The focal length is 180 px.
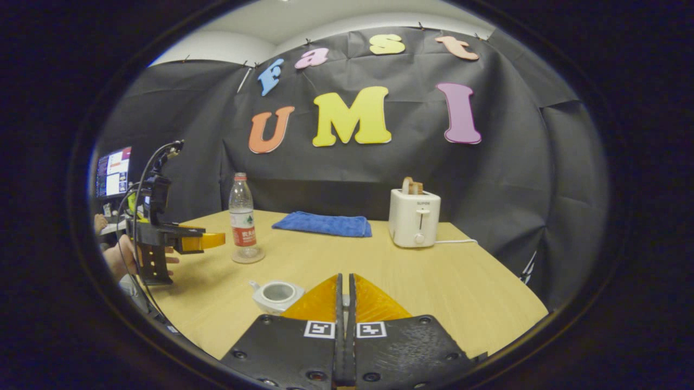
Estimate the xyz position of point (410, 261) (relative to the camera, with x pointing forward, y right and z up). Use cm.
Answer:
(37.5, 15.1, -17.2)

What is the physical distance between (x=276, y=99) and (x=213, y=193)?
2.669 ft

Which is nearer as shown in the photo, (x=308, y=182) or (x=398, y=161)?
(x=398, y=161)

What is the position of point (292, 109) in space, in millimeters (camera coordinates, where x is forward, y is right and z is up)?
(772, -300, 545)

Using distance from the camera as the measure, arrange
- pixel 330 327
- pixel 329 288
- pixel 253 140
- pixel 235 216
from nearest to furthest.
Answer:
pixel 330 327, pixel 329 288, pixel 235 216, pixel 253 140

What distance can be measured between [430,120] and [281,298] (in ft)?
2.404

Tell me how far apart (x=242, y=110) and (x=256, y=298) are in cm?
131.0

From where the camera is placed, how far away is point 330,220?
25.77 inches

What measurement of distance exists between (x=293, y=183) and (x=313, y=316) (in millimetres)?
775

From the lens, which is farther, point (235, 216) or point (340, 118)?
point (340, 118)

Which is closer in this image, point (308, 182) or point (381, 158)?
point (381, 158)

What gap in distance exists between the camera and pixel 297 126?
0.764m

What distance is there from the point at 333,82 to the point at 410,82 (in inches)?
14.78

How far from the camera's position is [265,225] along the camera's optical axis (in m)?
0.622

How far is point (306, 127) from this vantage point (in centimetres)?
74.9

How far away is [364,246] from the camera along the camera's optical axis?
482 mm

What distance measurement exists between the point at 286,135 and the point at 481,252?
0.982 meters

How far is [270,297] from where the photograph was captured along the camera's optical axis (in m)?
0.177

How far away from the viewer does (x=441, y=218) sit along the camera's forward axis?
0.653 meters

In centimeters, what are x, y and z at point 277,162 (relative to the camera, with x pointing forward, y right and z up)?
(81.7, -36.7, 21.4)

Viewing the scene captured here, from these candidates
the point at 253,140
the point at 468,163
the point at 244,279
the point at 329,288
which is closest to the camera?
the point at 329,288

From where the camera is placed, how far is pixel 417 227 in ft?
1.423

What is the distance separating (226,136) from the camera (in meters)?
0.925
